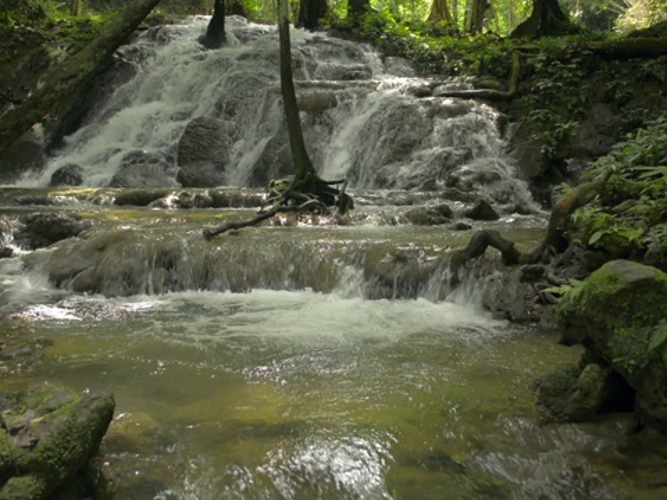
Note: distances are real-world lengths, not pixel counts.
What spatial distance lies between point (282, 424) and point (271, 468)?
51 cm

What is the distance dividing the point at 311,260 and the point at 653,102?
8551mm

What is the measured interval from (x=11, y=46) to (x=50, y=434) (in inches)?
741

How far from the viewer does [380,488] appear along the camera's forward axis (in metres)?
3.01

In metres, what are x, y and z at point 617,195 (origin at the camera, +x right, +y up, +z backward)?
(2.90, 0.56, -6.14)

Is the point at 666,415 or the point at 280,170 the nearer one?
the point at 666,415

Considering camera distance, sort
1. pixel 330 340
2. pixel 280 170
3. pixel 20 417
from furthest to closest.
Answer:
pixel 280 170, pixel 330 340, pixel 20 417

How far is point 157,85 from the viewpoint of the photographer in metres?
17.8

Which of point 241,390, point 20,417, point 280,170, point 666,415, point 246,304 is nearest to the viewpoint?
point 20,417

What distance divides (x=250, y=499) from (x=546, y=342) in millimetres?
3326

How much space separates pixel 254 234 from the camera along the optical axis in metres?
8.42

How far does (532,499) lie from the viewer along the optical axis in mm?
2949

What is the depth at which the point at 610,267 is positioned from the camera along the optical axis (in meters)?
3.78

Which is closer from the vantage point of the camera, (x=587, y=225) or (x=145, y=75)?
(x=587, y=225)

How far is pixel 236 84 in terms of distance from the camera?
16631 mm

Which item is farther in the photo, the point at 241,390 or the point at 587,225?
the point at 587,225

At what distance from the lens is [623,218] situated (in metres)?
5.55

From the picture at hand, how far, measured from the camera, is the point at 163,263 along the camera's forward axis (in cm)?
755

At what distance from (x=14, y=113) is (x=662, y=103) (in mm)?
12358

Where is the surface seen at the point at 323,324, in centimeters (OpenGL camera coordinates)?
(-10, -74, -598)

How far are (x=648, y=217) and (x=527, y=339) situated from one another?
59.5 inches

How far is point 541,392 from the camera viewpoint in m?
3.75

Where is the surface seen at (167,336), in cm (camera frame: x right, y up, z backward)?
(-152, -80, -553)
